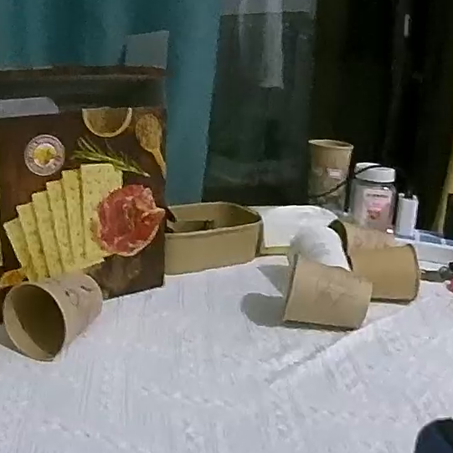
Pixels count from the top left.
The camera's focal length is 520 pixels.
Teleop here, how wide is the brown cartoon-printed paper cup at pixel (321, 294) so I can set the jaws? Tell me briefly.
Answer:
I'd say 6.2 centimeters.
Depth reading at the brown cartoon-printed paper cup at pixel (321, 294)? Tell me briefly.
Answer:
The depth is 51.7 centimeters.
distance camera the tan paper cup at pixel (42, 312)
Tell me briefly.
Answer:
The camera is 49.4 centimeters from the tan paper cup at pixel (42, 312).
